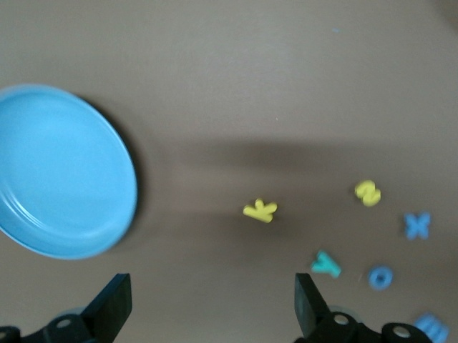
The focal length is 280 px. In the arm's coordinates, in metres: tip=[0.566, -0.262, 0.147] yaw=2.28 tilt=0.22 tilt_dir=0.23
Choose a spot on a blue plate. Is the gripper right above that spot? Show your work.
Blue plate: pixel (69, 181)
Spot straight below the gripper: (236, 189)
Offset right in the picture ≈ -0.197 m
Offset up in the picture ≈ 0.010 m
Picture right, in the arm's axes = (cos(yaw), sin(yaw)) = (cos(2.28), sin(2.28)) = (-0.651, 0.759)
Picture up, in the arm's axes = (-sin(yaw), cos(yaw)) = (-0.759, -0.651)
Move = offset right · picture right + offset up · picture up = -0.197 · (-0.651, 0.759) + 0.010 · (-0.759, -0.651) = (0.121, -0.156) m
Target = tip + move = (0.566, -0.262) + (0.121, -0.156) = (0.687, -0.418) m
Length of the move = √(0.121² + (-0.156)²) = 0.197 m
Lined up (within 0.02 m)? 0.197 ≥ 0.02, so no
